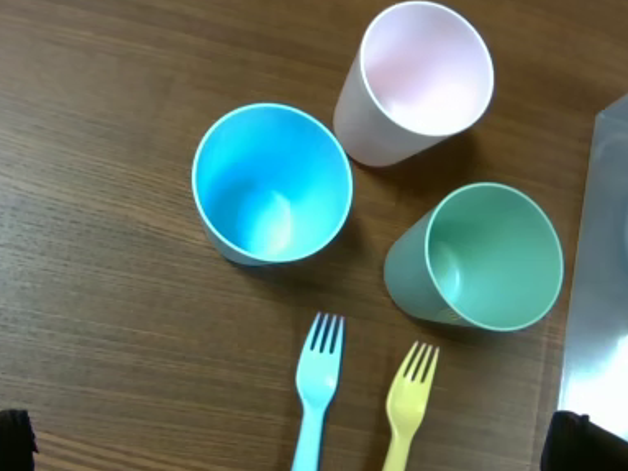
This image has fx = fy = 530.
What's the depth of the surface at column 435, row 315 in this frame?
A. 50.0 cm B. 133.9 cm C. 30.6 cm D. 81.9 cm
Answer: C
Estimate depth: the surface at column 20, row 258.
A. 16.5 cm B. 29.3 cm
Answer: B
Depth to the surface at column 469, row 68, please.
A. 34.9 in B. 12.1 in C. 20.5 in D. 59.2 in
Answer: B
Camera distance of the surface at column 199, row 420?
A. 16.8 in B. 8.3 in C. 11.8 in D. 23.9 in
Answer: C
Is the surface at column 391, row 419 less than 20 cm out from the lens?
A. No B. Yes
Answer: A
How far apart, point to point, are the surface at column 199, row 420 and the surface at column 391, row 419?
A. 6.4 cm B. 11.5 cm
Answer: B
